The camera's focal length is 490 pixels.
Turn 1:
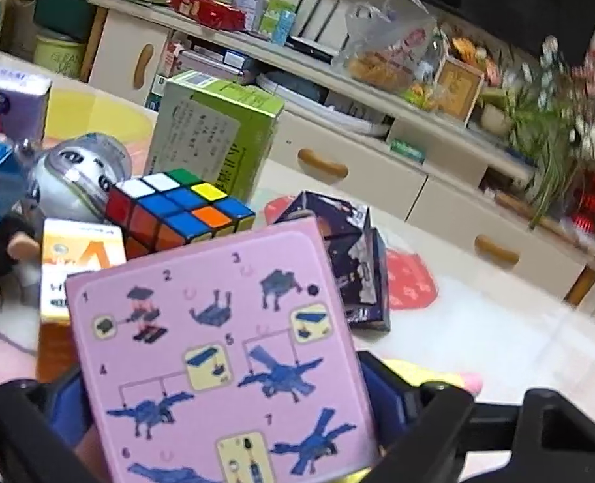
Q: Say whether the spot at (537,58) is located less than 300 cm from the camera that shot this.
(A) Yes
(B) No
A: (A) Yes
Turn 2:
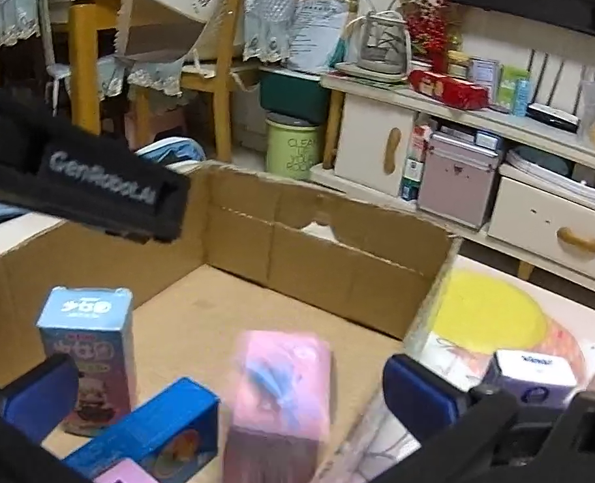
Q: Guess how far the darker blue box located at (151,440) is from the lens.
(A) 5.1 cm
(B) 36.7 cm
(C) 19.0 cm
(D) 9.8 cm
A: (C) 19.0 cm
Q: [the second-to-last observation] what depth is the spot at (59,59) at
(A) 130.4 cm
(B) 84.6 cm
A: (A) 130.4 cm
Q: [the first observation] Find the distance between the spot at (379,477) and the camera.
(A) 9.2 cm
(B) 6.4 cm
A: (B) 6.4 cm
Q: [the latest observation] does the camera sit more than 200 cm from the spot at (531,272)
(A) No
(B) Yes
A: (A) No
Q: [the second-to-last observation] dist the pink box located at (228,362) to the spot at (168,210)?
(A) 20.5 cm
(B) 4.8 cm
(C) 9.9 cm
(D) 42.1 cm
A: (C) 9.9 cm
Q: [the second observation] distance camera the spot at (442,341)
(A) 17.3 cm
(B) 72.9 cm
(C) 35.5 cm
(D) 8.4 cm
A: (C) 35.5 cm
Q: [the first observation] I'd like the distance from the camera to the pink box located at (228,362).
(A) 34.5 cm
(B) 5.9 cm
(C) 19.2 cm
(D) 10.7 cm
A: (D) 10.7 cm
